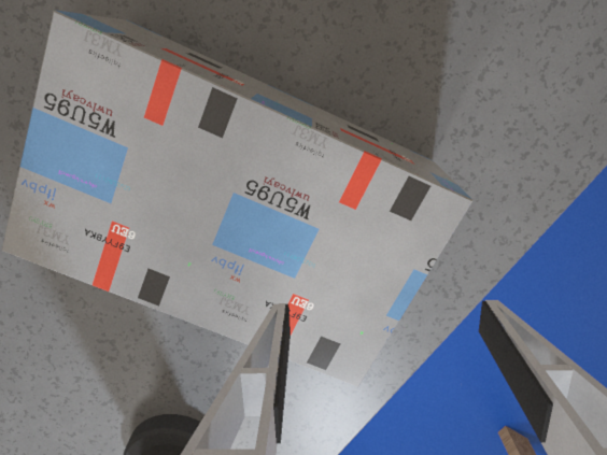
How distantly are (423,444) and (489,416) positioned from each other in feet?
0.821

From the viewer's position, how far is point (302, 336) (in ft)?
0.915

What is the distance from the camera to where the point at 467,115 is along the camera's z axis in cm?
32.0

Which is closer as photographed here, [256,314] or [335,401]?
[256,314]

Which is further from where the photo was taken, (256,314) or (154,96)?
(256,314)

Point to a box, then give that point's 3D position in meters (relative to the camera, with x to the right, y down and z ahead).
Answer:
(222, 196), at (-0.044, -0.017, 0.248)

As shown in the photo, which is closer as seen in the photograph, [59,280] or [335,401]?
[59,280]

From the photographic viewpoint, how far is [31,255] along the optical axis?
0.264 m

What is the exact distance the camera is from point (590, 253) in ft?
4.470

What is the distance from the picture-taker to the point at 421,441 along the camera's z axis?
164.2cm

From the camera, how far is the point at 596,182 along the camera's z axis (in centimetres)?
128.5

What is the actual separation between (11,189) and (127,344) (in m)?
0.155

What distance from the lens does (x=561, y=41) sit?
30.1 cm

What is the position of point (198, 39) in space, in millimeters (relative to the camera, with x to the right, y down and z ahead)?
(-70, -125, 306)

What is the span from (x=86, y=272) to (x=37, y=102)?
96mm

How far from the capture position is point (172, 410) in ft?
1.385

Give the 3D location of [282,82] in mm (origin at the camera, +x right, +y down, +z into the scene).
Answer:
(-14, -99, 315)

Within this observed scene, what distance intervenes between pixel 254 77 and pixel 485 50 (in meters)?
0.154
